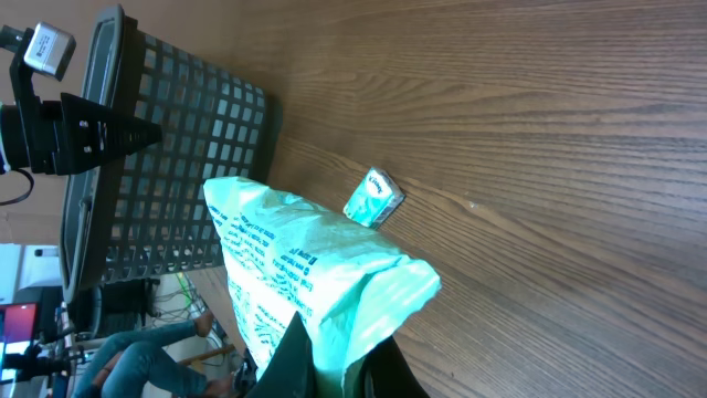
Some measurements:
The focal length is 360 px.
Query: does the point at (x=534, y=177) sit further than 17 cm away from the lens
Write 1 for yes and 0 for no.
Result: 1
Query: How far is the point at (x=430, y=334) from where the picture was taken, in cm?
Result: Approximately 39.2 cm
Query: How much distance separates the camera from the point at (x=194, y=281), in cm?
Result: Approximately 88.5 cm
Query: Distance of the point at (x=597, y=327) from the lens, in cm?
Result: Approximately 28.3 cm
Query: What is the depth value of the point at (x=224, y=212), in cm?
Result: Approximately 12.2 cm
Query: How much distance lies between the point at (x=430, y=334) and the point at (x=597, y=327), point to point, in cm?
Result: Approximately 16.1 cm
